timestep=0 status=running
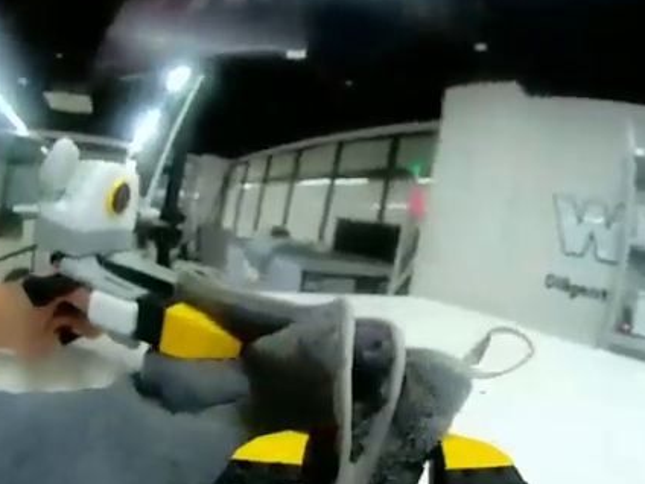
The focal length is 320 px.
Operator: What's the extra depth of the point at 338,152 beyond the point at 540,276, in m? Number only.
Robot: 2.36
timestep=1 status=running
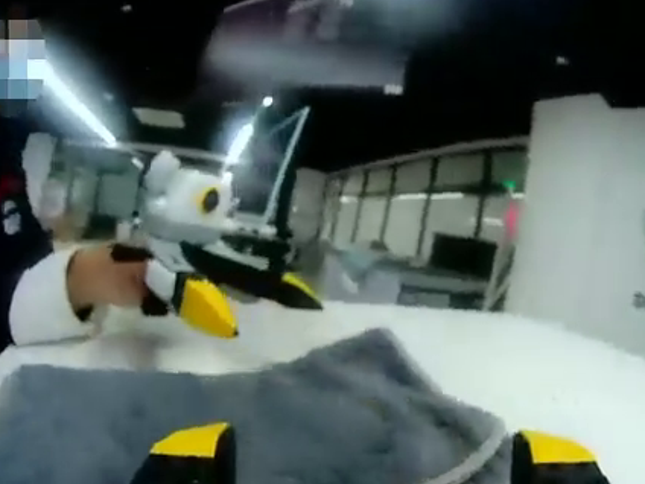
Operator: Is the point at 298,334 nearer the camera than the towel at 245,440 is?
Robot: Nope.
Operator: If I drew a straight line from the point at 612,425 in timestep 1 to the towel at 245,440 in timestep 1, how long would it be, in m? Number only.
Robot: 0.37
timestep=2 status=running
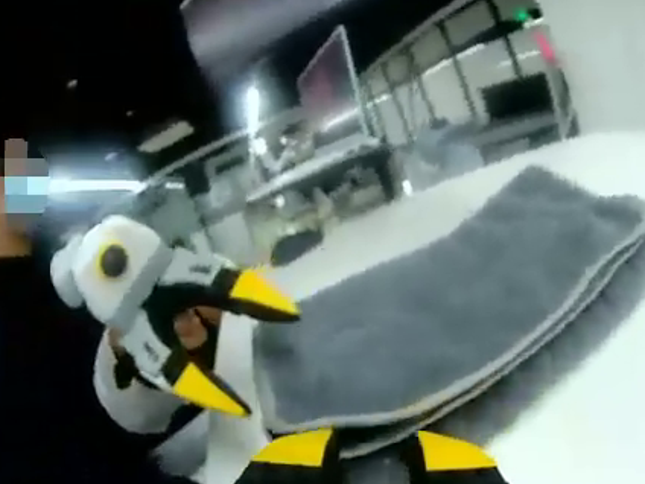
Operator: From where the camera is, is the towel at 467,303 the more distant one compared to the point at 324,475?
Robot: Yep.
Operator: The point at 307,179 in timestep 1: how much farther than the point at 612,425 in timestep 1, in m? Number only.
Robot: 5.39
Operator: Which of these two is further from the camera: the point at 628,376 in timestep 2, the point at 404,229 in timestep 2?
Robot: point at 404,229 in timestep 2
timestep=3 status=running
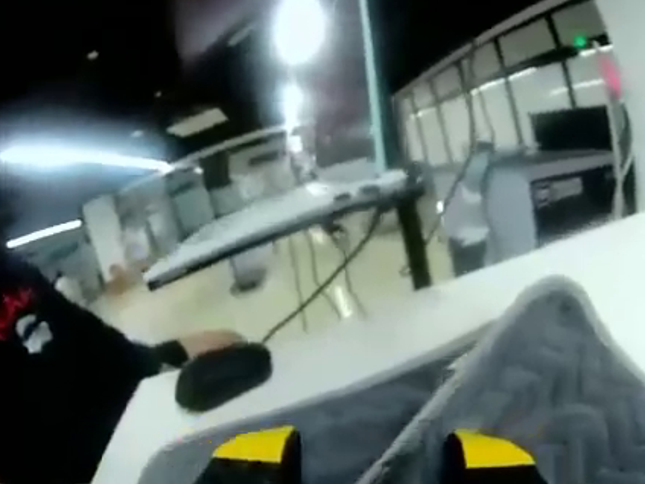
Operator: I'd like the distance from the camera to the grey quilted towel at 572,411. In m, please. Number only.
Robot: 0.11
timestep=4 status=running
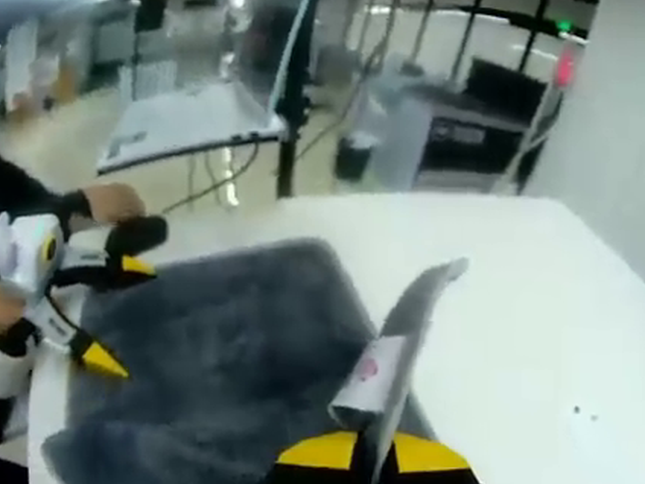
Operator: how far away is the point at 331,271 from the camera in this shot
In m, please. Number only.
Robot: 0.38
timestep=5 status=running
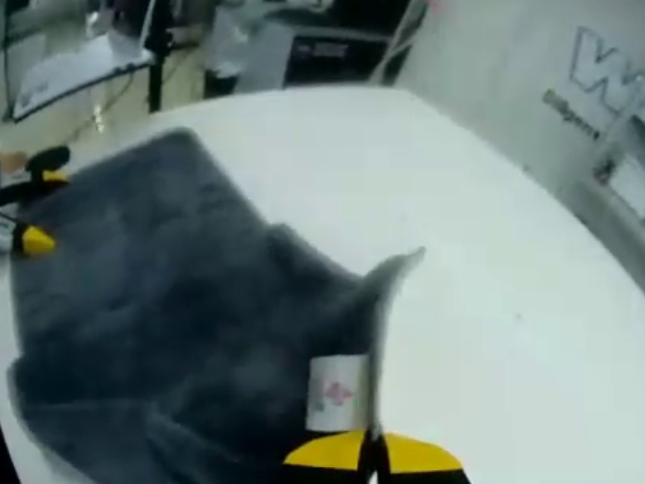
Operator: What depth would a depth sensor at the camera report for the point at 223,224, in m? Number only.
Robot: 0.38
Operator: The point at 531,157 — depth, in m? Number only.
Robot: 2.13
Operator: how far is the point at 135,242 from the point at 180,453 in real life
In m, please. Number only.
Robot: 0.23
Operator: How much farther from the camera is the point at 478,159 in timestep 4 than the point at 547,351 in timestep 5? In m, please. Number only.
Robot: 1.83
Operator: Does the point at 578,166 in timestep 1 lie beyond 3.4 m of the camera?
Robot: Nope.
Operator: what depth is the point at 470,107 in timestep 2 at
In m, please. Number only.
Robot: 3.73
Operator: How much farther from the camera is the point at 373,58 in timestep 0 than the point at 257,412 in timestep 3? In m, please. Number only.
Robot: 2.58
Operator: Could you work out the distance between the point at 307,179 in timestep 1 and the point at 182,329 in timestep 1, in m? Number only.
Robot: 5.36
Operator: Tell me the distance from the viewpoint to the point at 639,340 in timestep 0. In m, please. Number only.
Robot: 1.12
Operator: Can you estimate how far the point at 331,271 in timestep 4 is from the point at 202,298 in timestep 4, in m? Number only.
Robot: 0.15
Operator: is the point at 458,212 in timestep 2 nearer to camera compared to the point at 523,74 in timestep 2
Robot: Yep.
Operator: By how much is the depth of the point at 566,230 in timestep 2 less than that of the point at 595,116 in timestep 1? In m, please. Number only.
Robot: 1.73
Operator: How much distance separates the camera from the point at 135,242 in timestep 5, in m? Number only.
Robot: 0.33
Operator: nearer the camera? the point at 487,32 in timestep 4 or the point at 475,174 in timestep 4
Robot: point at 475,174 in timestep 4
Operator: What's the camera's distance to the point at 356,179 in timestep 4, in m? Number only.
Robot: 2.44
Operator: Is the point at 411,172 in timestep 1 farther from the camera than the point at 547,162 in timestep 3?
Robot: Yep.
